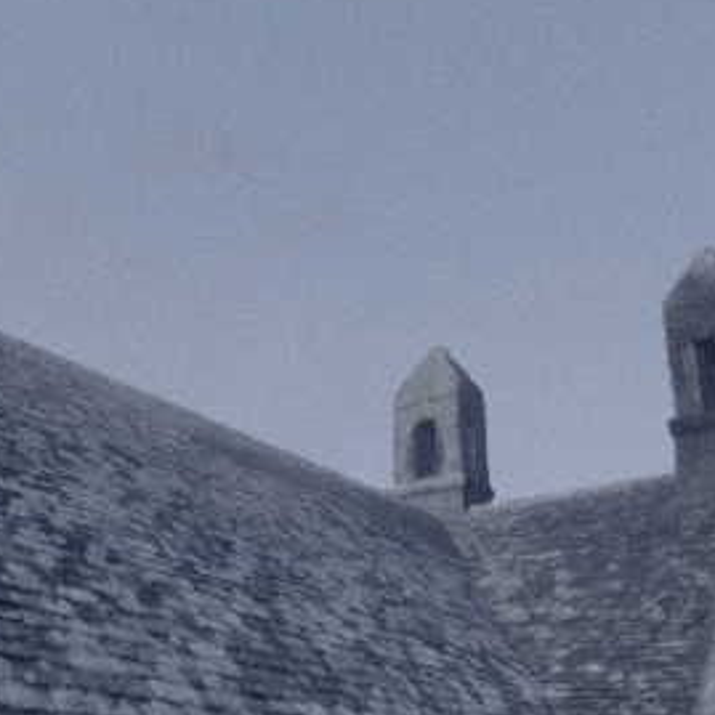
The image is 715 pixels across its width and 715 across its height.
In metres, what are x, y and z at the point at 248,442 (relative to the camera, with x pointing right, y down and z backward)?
(-1.90, 1.51, -14.19)

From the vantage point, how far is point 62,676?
4.89 meters

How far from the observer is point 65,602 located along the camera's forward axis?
5691 mm

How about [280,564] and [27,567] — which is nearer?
[27,567]

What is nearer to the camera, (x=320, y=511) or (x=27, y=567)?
(x=27, y=567)

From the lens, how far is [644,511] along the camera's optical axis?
49.1ft

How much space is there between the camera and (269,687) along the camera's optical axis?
6.53m

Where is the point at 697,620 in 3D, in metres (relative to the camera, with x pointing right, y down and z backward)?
(4.27, 3.48, -11.61)

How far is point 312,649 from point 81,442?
3.51 metres

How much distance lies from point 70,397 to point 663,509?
32.1ft

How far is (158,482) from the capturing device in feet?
30.9

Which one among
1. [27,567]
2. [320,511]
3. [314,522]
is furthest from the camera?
[320,511]

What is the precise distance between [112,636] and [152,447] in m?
5.12

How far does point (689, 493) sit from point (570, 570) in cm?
237

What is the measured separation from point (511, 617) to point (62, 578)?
892 cm

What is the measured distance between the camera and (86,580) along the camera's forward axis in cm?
617

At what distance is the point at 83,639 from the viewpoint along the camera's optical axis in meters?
5.42

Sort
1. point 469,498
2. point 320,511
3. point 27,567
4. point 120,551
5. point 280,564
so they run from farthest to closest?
1. point 469,498
2. point 320,511
3. point 280,564
4. point 120,551
5. point 27,567

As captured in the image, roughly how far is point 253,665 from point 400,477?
1258cm

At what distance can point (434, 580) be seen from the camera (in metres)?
13.0

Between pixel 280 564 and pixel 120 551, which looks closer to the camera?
pixel 120 551

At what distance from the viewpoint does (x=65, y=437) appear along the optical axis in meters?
8.99

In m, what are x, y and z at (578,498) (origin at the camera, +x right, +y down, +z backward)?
(3.93, 2.72, -16.49)
